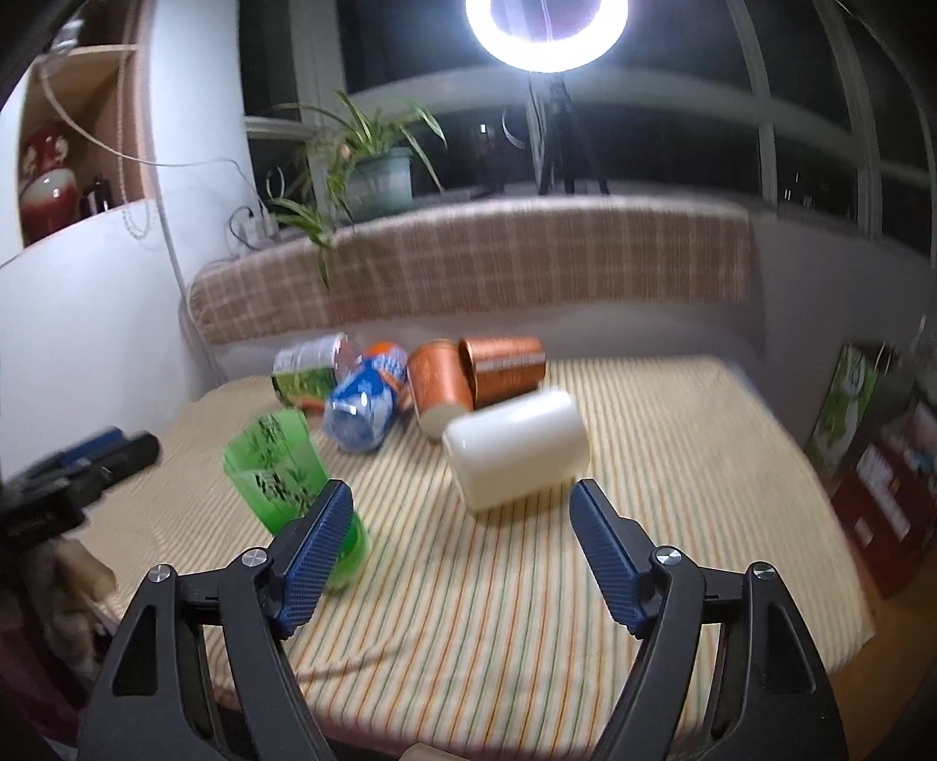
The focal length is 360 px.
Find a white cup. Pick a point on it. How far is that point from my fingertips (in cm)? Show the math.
Where the fingertips would meet: at (464, 488), depth ≈ 12.9 cm
White cup: at (525, 445), depth ≈ 23.6 cm
Ahead = object depth − fingertip depth = 23.6 − 12.9 = 10.7 cm
Right of the fingertips ≈ 4.2 cm
Down from the fingertips ≈ 0.1 cm
Straight-line distance = √(ahead² + right² + down²) = √(10.7² + 4.2² + 0.1²) = 11.5 cm
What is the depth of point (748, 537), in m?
0.19
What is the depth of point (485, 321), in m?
0.47
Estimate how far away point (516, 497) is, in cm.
24.9
